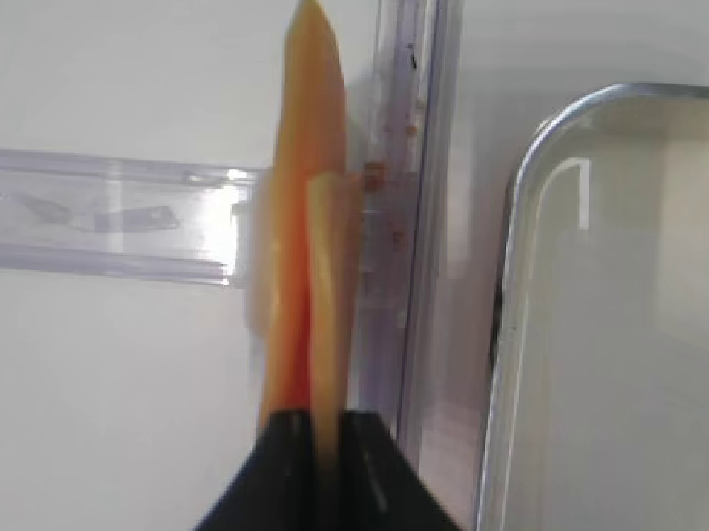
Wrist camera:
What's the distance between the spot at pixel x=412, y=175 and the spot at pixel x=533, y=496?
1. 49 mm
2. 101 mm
2
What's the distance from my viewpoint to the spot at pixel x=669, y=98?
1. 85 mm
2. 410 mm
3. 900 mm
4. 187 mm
4
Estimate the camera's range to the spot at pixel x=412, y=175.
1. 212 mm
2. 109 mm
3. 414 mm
1
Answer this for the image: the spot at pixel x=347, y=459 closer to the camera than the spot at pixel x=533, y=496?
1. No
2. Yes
2
